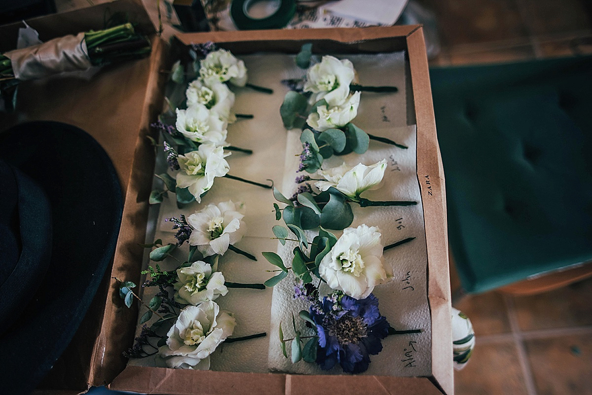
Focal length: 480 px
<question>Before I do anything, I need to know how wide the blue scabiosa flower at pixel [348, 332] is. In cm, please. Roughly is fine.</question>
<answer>6 centimeters</answer>
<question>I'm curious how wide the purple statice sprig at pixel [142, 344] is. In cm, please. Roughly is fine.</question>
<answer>2 centimeters</answer>
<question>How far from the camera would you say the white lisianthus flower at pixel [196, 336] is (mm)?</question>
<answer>400 millimeters</answer>
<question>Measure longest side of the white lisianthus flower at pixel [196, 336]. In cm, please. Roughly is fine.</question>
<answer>7 centimeters</answer>
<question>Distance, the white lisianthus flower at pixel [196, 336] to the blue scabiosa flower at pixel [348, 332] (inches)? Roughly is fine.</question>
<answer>5 inches</answer>
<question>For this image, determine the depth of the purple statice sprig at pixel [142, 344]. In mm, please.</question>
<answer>430 millimeters</answer>
